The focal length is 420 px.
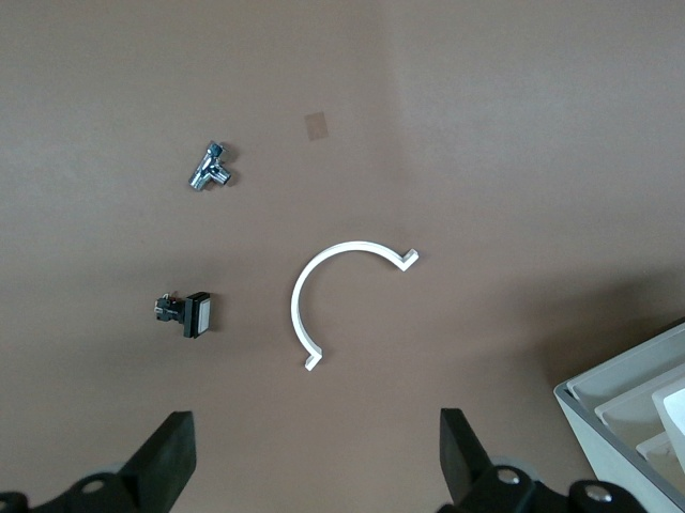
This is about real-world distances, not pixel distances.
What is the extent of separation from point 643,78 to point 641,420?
40.3 cm

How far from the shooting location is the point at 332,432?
558mm

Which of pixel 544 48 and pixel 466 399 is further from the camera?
pixel 466 399

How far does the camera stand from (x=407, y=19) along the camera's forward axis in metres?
0.472

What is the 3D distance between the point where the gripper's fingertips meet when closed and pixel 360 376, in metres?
0.393

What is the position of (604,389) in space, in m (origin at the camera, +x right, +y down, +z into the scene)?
(0.336, 0.167, 0.535)

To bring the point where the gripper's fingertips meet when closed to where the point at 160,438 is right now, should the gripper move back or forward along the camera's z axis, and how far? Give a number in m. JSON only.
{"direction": "back", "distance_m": 0.037}

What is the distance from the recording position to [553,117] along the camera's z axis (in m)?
0.496

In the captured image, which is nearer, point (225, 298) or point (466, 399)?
point (225, 298)

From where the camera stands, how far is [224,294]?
1.706 ft

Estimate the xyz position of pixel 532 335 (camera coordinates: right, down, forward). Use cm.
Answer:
(24.5, 9.7, 54.3)

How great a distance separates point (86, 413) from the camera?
540mm

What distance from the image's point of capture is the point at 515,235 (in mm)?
520

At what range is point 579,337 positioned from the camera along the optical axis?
1.790ft

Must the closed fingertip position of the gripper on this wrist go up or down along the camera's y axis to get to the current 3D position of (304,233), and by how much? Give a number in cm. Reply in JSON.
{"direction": "up", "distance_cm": 9.6}

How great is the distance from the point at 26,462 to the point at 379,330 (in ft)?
1.644

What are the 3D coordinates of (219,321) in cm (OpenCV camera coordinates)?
(-16.0, 7.6, 52.6)

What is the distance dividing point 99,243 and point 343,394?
36.2 cm

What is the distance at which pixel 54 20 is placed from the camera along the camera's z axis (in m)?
0.460

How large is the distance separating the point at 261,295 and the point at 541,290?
358 mm

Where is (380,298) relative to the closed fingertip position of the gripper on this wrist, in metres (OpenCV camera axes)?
(0.054, -0.015, 0.364)

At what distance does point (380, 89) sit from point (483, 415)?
443mm

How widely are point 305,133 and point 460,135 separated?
18.6 centimetres

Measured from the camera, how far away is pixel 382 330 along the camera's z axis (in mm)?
535

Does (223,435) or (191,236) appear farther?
(223,435)
